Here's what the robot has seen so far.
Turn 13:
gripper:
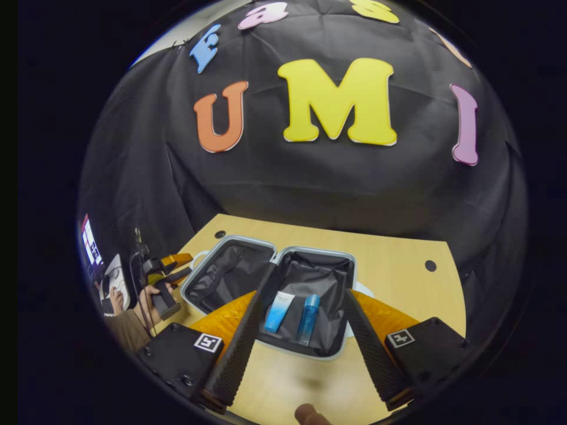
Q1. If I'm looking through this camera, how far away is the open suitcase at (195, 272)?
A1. 54.9 cm

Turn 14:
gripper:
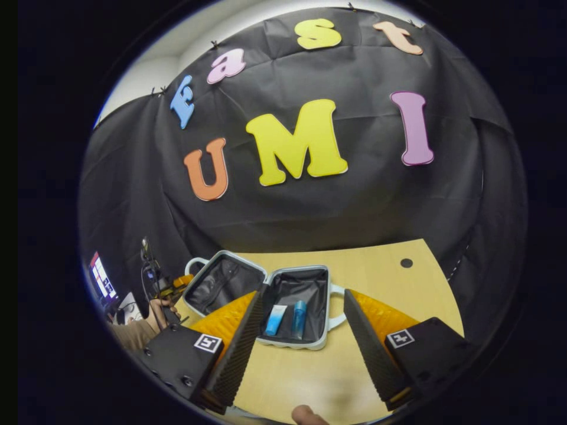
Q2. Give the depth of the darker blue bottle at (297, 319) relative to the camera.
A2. 48.3 cm

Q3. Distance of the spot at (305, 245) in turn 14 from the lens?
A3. 89.0 cm

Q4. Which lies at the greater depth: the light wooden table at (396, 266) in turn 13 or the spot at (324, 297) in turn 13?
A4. the light wooden table at (396, 266) in turn 13

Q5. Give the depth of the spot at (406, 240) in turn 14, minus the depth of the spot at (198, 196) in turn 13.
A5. -28.7 cm

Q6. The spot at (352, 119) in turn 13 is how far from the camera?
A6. 53.0 cm

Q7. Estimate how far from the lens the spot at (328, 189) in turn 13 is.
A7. 69.3 cm

